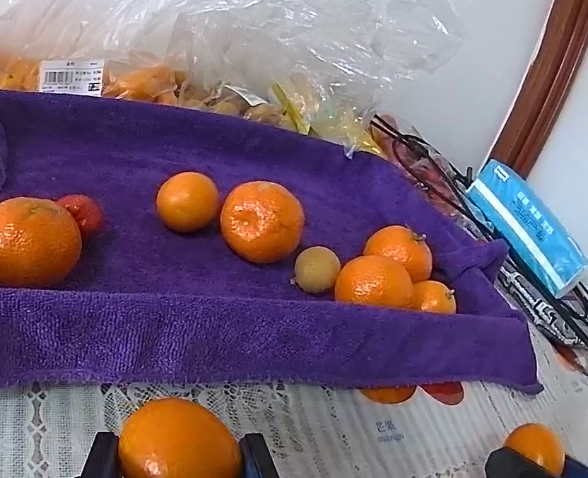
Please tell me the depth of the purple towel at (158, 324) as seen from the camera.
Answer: 13 centimetres
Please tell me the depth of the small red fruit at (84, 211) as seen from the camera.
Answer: 18 centimetres
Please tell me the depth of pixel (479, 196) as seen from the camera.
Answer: 47 centimetres
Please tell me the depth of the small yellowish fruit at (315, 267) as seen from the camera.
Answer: 22 centimetres
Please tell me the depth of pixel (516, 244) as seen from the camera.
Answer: 44 centimetres
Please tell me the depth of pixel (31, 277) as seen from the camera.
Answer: 14 centimetres
